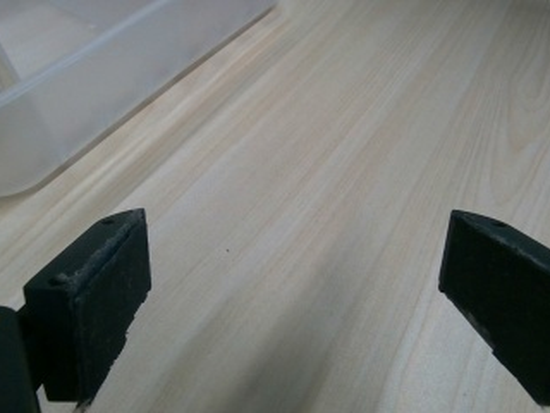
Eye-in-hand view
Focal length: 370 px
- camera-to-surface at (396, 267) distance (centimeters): 15.6
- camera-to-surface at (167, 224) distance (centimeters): 15.1
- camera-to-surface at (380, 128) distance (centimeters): 19.8
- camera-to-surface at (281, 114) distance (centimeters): 19.3
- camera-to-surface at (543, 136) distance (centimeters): 21.2
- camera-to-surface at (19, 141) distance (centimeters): 12.1
